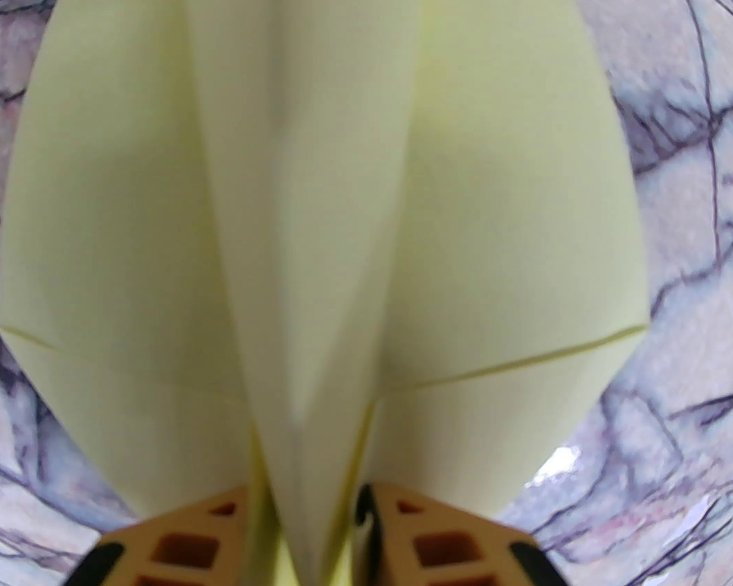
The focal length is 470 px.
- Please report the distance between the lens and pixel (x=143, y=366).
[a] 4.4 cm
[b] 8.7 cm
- b
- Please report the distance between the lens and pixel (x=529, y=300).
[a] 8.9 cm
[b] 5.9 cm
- a
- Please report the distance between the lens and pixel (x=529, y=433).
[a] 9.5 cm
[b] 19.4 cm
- a
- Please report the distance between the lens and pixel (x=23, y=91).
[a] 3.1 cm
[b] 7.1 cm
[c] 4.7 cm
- b
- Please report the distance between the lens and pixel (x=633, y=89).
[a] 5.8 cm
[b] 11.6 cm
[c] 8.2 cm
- c
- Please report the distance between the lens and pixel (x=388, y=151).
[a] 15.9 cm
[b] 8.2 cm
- b
